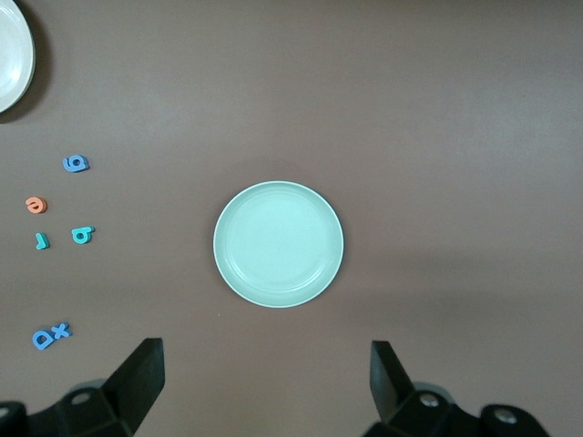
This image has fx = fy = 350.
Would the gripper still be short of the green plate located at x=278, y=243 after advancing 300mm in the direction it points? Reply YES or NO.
YES
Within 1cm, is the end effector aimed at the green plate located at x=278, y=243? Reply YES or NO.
NO
